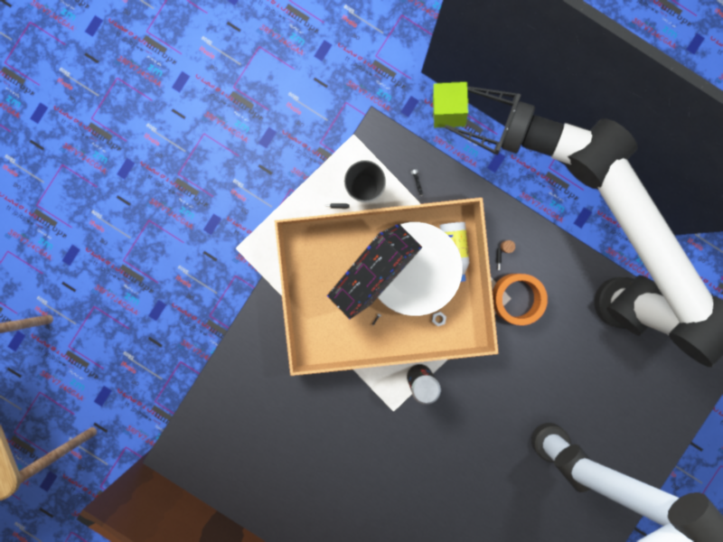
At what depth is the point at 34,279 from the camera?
1933 mm

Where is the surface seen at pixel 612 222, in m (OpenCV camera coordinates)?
(0.785, -0.151, 1.924)

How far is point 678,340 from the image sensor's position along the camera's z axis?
982mm

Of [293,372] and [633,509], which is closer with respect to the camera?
[633,509]

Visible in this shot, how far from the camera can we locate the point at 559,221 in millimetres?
1925

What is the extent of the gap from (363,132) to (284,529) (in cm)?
82.9

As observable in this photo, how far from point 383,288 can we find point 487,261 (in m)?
0.207

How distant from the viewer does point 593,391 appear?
4.113 feet

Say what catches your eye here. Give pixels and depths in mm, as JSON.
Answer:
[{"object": "plate", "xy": [426, 274], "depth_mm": 1209}]

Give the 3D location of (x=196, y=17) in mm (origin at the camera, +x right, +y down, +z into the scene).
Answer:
(-515, -791, 1918)

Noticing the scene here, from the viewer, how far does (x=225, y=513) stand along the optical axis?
1.260 m

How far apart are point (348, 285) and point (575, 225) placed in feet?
3.561

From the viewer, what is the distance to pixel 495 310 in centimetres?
123.2

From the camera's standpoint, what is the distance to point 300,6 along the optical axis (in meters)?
1.916

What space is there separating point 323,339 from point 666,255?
64.5 cm

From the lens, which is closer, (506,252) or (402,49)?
(506,252)

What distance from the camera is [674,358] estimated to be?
125.2 centimetres

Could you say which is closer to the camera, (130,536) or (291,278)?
(130,536)
